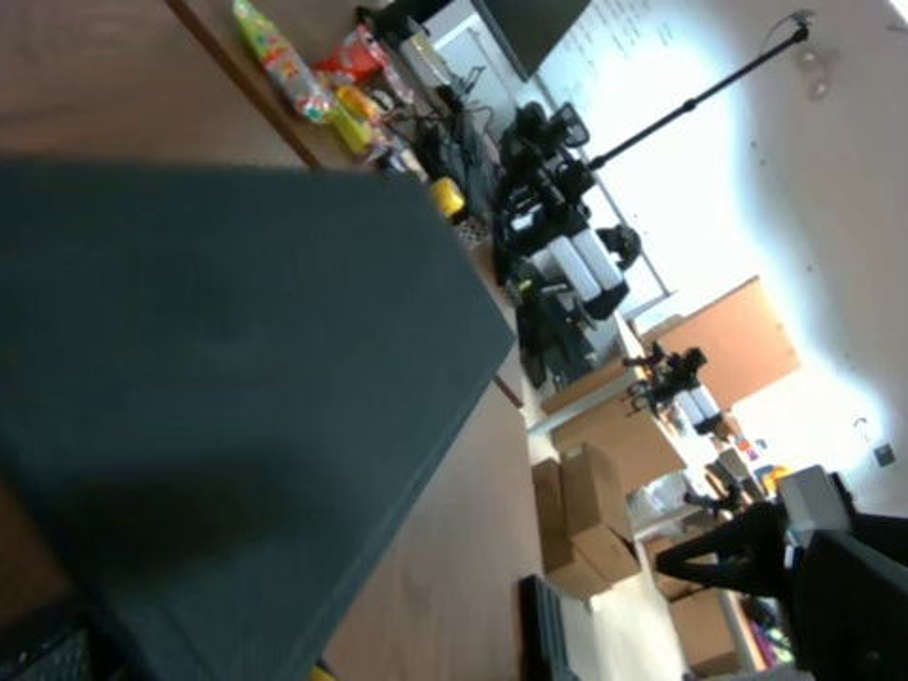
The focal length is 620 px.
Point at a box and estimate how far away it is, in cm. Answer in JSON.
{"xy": [598, 517], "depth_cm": 269.4}
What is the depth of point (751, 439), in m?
4.45
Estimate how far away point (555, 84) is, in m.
3.27
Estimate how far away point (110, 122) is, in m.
0.49
